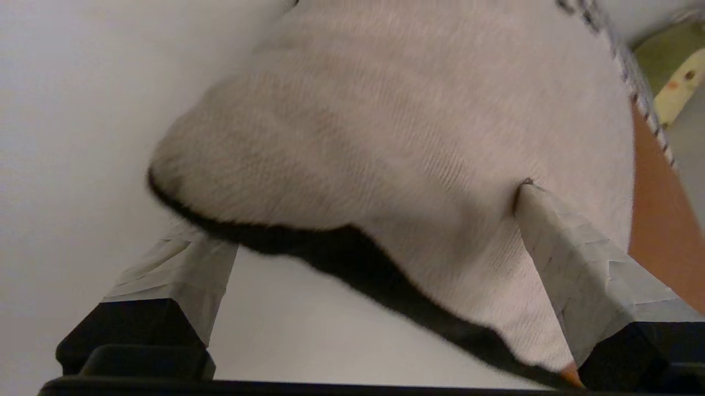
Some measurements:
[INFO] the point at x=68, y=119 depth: 168 millimeters
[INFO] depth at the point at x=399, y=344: 231 millimeters
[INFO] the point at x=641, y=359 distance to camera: 77 millimeters
